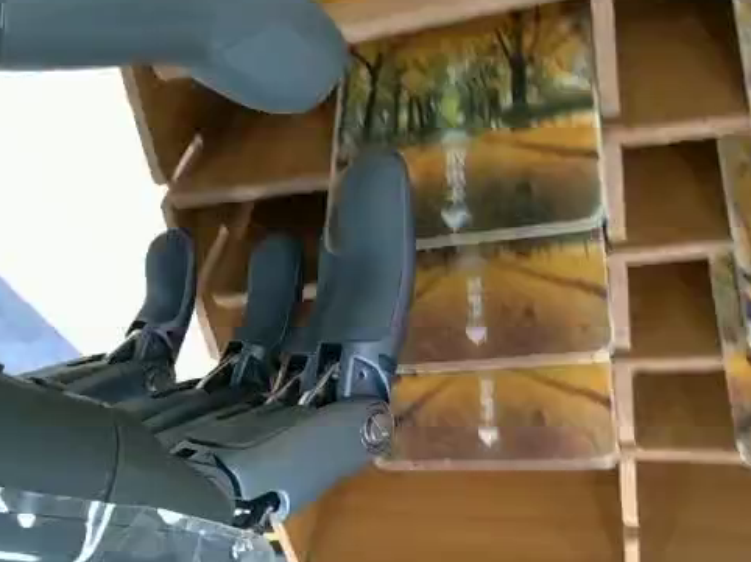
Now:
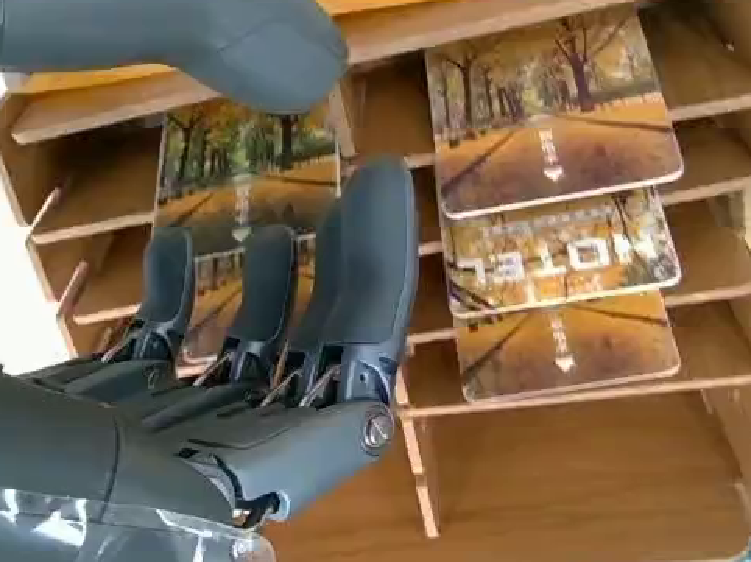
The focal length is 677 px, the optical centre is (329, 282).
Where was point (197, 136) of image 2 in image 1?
[387, 77]
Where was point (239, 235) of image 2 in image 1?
[451, 218]
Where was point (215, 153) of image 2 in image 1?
[414, 102]
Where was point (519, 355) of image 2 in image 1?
out of view
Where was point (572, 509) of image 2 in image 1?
out of view
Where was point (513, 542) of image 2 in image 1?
out of view
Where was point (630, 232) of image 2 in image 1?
out of view
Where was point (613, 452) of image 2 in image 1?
out of view
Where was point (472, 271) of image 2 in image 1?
out of view
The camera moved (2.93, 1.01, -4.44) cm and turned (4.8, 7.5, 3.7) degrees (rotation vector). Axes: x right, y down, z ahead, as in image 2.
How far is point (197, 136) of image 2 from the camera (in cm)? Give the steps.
Same point in image 1: (387, 77)
Lens distortion: small
Without the rotation = (387, 77) rotated by (-4.8, -7.5, -3.7) degrees = (287, 137)
Parallax in x = 287 - 197 = 90 px
Pixels from centre = 287 - 329 = -42 px
Depth = (focal length * move right - pixels from centre * move ahead) / parallax = (677 * 2.93 - (-42) * (-4.44)) / 90 = (1983.61 - 186.48) / 90 = 1797.13 / 90 = 20.0 cm
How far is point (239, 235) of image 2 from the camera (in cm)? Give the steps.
Same point in image 1: (451, 218)
Lens distortion: small
Without the rotation = (451, 218) rotated by (-4.8, -7.5, -3.7) degrees = (358, 271)
Parallax in x = 358 - 239 = 119 px
Pixels from centre = 358 - 329 = 29 px
Depth = (focal length * move right - pixels from centre * move ahead) / parallax = (677 * 2.93 - 29 * (-4.44)) / 119 = (1983.61 - (-128.76)) / 119 = 2112.37 / 119 = 17.8 cm
